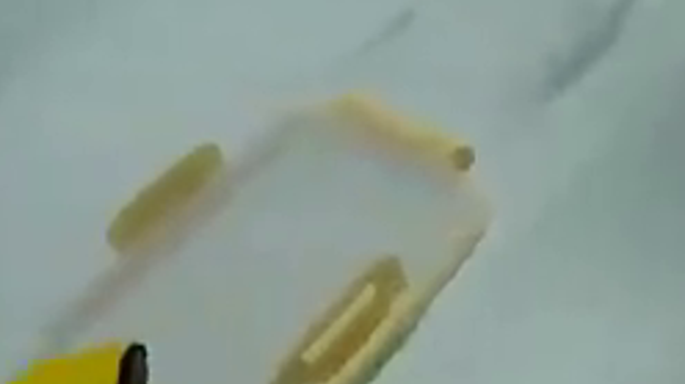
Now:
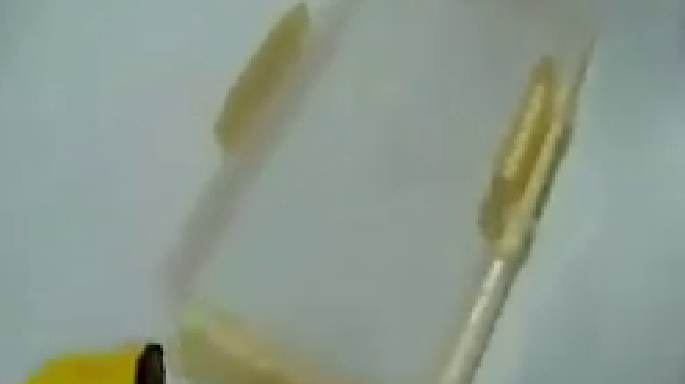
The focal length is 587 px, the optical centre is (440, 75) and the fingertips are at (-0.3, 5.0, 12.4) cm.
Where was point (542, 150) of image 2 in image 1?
[368, 340]
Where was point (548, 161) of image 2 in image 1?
[376, 349]
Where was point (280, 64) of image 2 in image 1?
[175, 197]
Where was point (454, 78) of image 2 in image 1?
[330, 248]
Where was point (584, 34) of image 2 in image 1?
[468, 236]
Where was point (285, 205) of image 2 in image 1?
[149, 317]
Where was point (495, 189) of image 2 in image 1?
[292, 368]
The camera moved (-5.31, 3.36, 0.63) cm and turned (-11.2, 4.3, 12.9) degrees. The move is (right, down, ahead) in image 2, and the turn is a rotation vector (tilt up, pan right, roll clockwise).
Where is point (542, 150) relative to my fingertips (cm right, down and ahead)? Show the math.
In image 1: (368, 340)
Lens distortion: noticeable, but triangulation still works here
With the camera's turn undone = (368, 340) rotated by (11.2, -4.3, -12.9) degrees = (375, 227)
Shift in x = 375 - 542 = -167 px
Pixels from centre = 375 - 440 = -65 px
Depth = (focal length · move right - pixels from centre · move ahead) / shift = (587 · (-5.31) - (-65) · 0.63) / (-167) = (-3116.97 - (-40.95)) / (-167) = -3076.02 / (-167) = 18.4 cm
Right of the camera = (x - centre x) · depth / focal length = (542 - 440) · 18.4 / 587 = 3.2 cm
Down from the camera = (y - centre y) · depth / focal length = (150 - 75) · 18.4 / 587 = 2.4 cm
From the fingertips = (right, down, depth) - fingertips = (3.2, 2.4, 18.4) - (-0.3, 5.0, 12.4) = (3.5, -2.6, 6.0) cm
Is that point where the fingertips would close? no
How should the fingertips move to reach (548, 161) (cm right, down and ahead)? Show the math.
In image 1: (376, 349)
Lens distortion: noticeable, but triangulation still works here
With the camera's turn undone = (376, 349) rotated by (11.2, -4.3, -12.9) degrees = (384, 233)
Shift in x = 384 - 548 = -164 px
Pixels from centre = 384 - 440 = -56 px
Depth = (focal length · move right - pixels from centre · move ahead) / shift = (587 · (-5.31) - (-56) · 0.63) / (-164) = (-3116.97 - (-35.28)) / (-164) = -3081.69 / (-164) = 18.8 cm
Right of the camera = (x - centre x) · depth / focal length = (548 - 440) · 18.8 / 587 = 3.5 cm
Down from the camera = (y - centre y) · depth / focal length = (161 - 75) · 18.8 / 587 = 2.8 cm
From the fingertips = (right, down, depth) - fingertips = (3.5, 2.8, 18.8) - (-0.3, 5.0, 12.4) = (3.8, -2.2, 6.4) cm
Is that point where the fingertips would close? no
